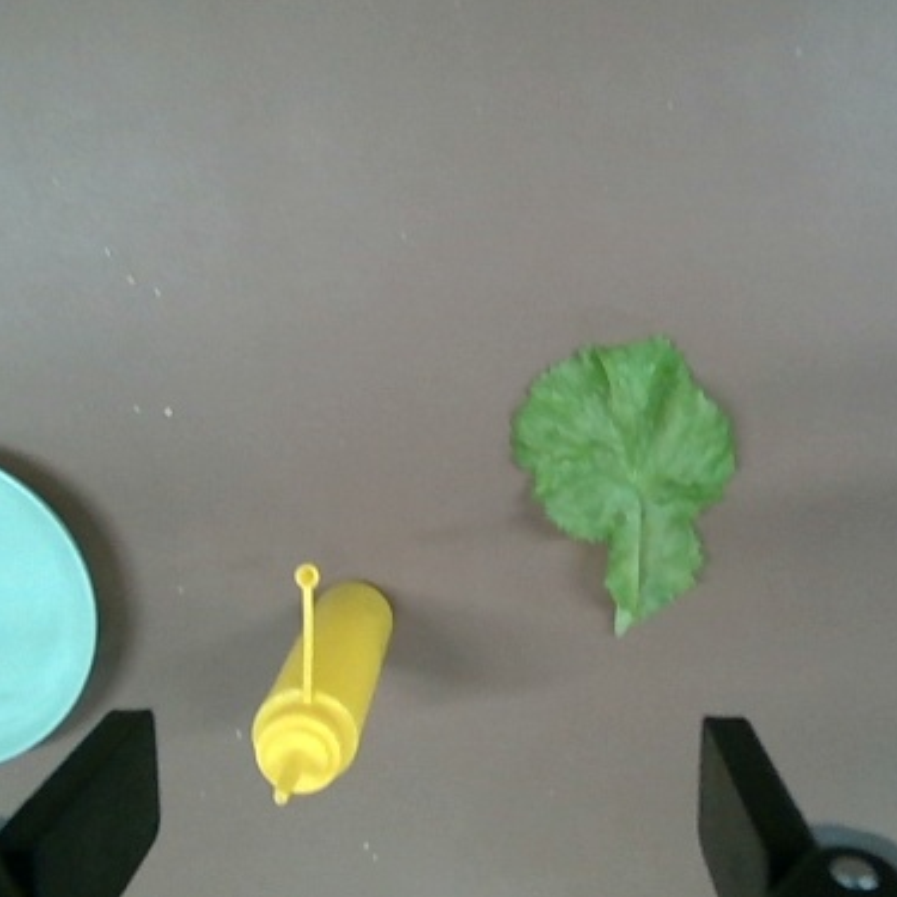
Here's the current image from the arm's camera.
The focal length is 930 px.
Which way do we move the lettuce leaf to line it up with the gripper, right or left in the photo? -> Left
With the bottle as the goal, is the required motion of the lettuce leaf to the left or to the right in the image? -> Left
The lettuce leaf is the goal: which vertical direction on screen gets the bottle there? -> Up
